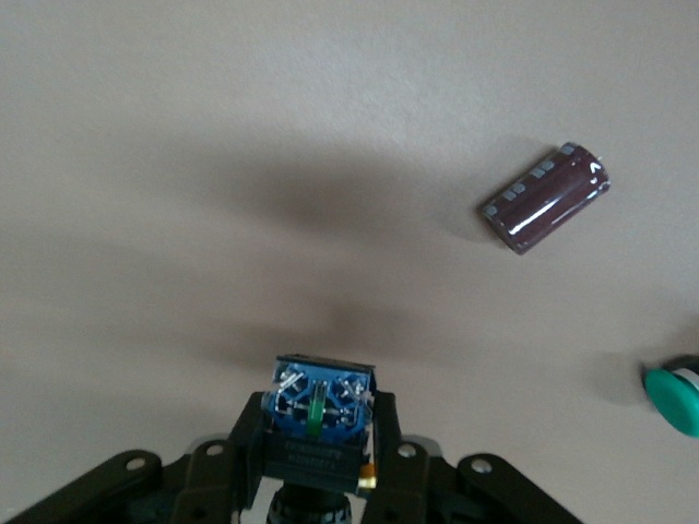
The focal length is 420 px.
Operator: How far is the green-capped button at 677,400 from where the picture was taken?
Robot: Approximately 22.5 centimeters.
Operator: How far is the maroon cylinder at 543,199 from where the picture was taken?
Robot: Approximately 19.3 centimeters.
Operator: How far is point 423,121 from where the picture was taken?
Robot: Approximately 20.9 centimeters.
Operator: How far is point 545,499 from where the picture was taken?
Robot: Approximately 9.7 centimeters.
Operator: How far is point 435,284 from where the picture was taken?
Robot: Approximately 23.2 centimeters.
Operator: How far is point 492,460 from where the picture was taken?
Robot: Approximately 10.9 centimeters.
